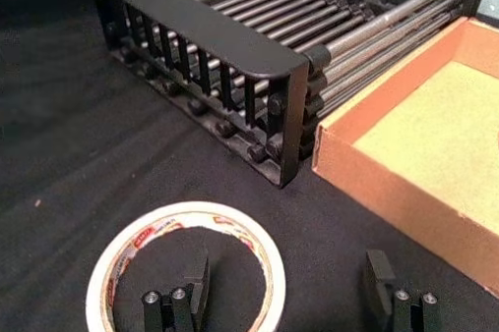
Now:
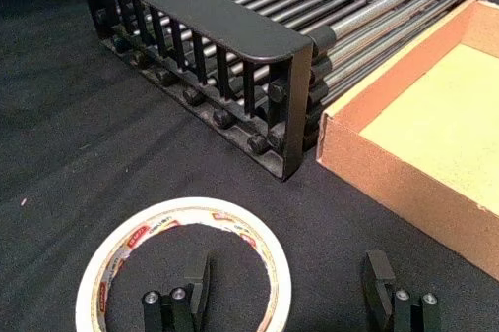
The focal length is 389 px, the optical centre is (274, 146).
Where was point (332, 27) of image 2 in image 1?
[327, 47]
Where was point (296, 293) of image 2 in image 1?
[290, 293]
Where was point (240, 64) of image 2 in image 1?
[242, 77]
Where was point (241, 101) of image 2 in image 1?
[242, 112]
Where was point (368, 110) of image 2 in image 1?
[362, 123]
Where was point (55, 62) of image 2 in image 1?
[67, 71]
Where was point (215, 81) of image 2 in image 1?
[218, 92]
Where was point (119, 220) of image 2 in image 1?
[126, 222]
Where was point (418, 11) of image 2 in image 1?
[413, 29]
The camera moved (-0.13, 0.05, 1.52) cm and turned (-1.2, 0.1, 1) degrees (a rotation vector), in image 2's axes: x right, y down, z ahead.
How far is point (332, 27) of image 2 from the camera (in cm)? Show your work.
In image 1: (327, 47)
Lens distortion: small
Without the rotation = (327, 47) rotated by (1.2, -0.1, -1) degrees = (325, 37)
Disparity in y = 37 − 27 = 10 px
Pixels from centre = 37 − 146 = -109 px
Depth = (focal length × move down − pixels from centre × move ahead) ÷ disparity = (389 × 0.05 − (-109) × 1.52) ÷ 10 = (19.45 − (-165.68)) ÷ 10 = 185.13 ÷ 10 = 18.5 cm
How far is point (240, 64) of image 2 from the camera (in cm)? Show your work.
In image 1: (242, 77)
Lens distortion: small
Without the rotation = (242, 77) rotated by (1.2, -0.1, -1) degrees = (240, 69)
Disparity in y = 69 − 64 = 5 px, too small to triangulate
Depth by eye ≈ 28.8 cm
